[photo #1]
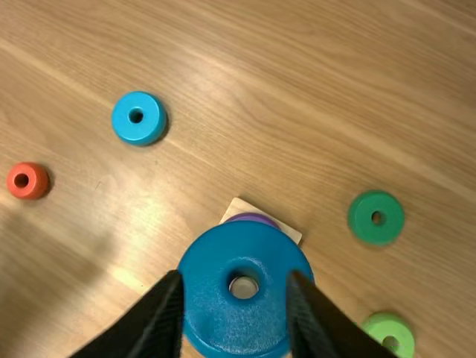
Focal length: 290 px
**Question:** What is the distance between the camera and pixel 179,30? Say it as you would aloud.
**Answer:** fourteen inches

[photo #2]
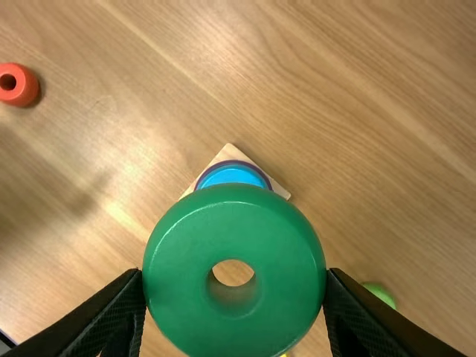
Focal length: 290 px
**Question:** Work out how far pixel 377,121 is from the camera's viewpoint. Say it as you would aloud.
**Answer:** twelve inches

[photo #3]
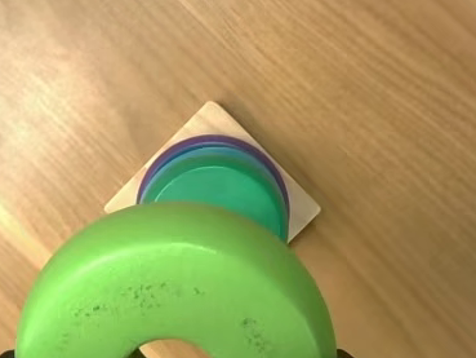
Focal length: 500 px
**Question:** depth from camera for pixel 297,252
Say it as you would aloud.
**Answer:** twelve inches

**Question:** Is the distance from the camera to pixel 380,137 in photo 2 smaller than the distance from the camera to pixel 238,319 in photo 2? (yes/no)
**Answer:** no

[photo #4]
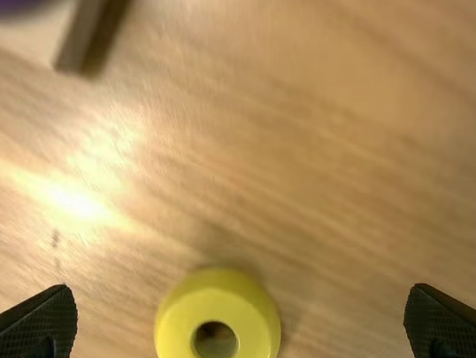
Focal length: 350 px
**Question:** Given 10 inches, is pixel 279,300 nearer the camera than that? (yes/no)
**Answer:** yes

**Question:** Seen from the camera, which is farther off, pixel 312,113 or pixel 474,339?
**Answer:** pixel 312,113

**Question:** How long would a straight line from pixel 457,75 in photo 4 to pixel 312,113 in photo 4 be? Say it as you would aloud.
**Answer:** two inches

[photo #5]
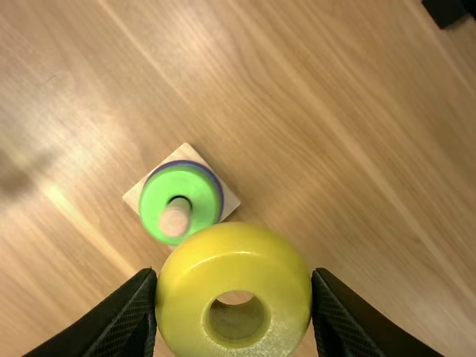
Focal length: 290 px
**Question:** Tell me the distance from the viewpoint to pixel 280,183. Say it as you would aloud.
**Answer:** thirteen inches

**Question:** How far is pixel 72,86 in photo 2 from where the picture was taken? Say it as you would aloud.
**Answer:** twelve inches

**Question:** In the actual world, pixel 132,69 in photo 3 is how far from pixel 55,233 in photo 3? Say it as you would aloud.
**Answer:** four inches

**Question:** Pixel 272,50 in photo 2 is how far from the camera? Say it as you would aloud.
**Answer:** twelve inches

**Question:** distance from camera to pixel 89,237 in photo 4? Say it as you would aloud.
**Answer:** six inches

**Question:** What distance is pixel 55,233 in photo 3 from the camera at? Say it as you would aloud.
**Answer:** eleven inches

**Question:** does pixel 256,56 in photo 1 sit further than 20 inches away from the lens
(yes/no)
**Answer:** no

